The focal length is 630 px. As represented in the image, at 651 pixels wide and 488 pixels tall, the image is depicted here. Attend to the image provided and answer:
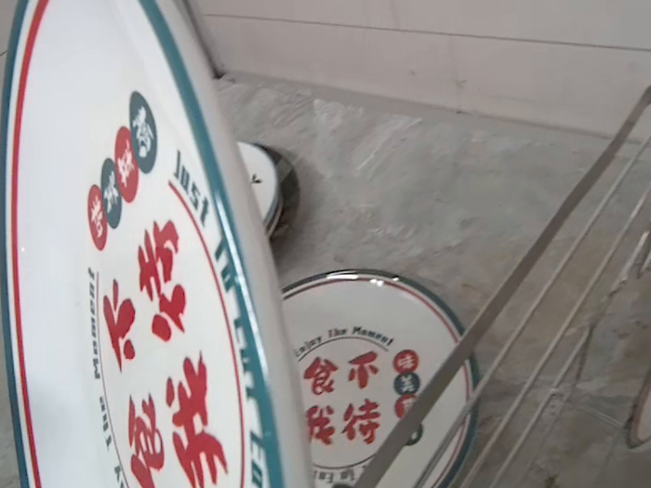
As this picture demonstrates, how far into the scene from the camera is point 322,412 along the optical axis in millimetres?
449

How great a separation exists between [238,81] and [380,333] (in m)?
0.495

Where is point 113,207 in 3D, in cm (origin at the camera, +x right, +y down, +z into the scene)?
(-5.8, -0.9, 16.6)

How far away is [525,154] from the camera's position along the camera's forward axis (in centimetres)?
57.0

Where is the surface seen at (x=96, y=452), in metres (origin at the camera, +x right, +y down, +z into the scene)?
(-0.071, 0.059, 0.197)

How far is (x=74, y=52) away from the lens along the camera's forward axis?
15.6 cm

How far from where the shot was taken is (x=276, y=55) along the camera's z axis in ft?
2.640

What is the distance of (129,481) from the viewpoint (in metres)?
0.177

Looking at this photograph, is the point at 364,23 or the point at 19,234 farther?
the point at 364,23

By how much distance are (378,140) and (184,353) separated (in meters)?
0.531

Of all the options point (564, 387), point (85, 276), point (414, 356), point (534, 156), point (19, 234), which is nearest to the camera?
point (85, 276)

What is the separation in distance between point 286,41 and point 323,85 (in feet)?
0.233

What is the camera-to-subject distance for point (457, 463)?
1.308 feet

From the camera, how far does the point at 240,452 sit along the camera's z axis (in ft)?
0.399

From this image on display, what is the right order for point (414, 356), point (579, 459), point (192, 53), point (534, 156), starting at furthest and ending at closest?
1. point (534, 156)
2. point (414, 356)
3. point (579, 459)
4. point (192, 53)

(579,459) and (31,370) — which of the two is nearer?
(31,370)

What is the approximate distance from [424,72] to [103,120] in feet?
1.809

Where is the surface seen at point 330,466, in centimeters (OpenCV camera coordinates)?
(0.2, 13.1, 42.3)

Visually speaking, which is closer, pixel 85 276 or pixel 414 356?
pixel 85 276

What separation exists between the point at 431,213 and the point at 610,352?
182 millimetres

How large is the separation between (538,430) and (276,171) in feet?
1.016

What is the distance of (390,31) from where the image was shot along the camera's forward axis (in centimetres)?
65.9

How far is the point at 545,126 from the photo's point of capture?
0.605 meters
